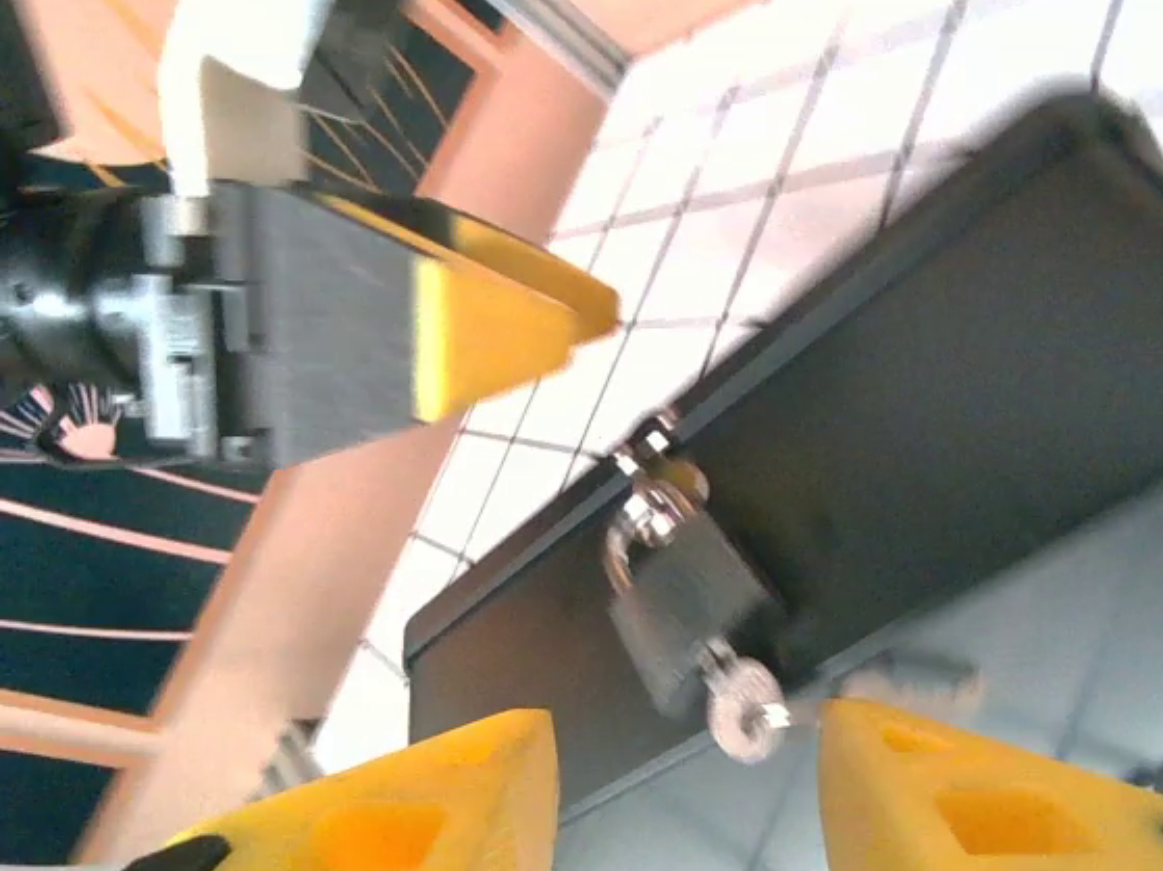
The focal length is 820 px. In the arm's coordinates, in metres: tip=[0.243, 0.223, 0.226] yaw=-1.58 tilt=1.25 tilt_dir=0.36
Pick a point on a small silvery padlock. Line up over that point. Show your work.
Small silvery padlock: pixel (687, 587)
Spot straight below the gripper: (946, 811)
Offset right in the image ≈ -0.037 m
Offset up in the image ≈ 0.046 m
Image right, in the arm's axes = (cos(yaw), sin(yaw)) = (cos(-1.58), sin(-1.58)) = (-0.009, -1.000)
Image up, in the arm's axes = (-sin(yaw), cos(yaw)) = (1.000, -0.009)
Move = offset right × image right + offset up × image up = -0.037 × (-0.009, -1.000) + 0.046 × (1.000, -0.009) = (0.046, 0.037) m
Goal = tip + move = (0.243, 0.223) + (0.046, 0.037) = (0.289, 0.260) m
Length of the move = √(0.046² + 0.037²) = 0.059 m
Lined up before moving (within 0.02 m)? 0.059 ≥ 0.02, so no
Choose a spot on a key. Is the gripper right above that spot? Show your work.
Key: pixel (743, 711)
Spot straight below the gripper: (946, 811)
Offset right in the image ≈ -0.029 m
Offset up in the image ≈ 0.020 m
Image right, in the arm's axes = (cos(yaw), sin(yaw)) = (cos(-1.58), sin(-1.58)) = (-0.009, -1.000)
Image up, in the arm's axes = (-sin(yaw), cos(yaw)) = (1.000, -0.009)
Move = offset right × image right + offset up × image up = -0.029 × (-0.009, -1.000) + 0.020 × (1.000, -0.009) = (0.020, 0.029) m
Goal = tip + move = (0.243, 0.223) + (0.020, 0.029) = (0.263, 0.252) m
Length of the move = √(0.020² + 0.029²) = 0.035 m
Lined up (within 0.02 m)? 0.035 ≥ 0.02, so no
